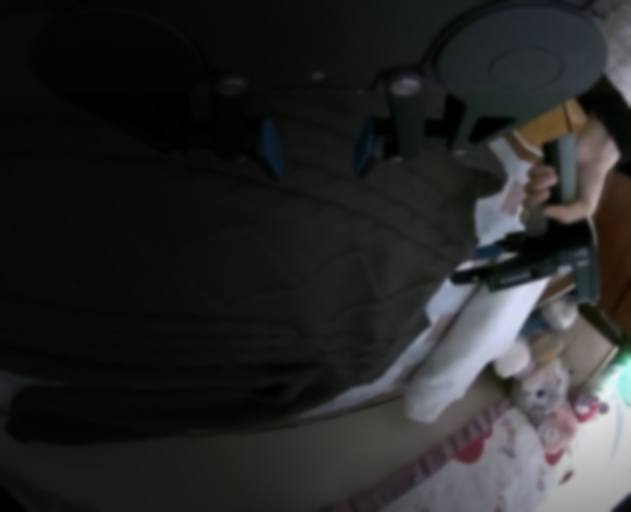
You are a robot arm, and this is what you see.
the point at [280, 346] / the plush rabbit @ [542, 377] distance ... 32 in
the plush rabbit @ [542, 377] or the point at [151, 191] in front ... the point at [151, 191]
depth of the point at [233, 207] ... 8 in
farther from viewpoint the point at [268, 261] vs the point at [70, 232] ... the point at [268, 261]
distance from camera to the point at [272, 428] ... 17 in
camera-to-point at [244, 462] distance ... 14 in
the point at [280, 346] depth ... 11 in
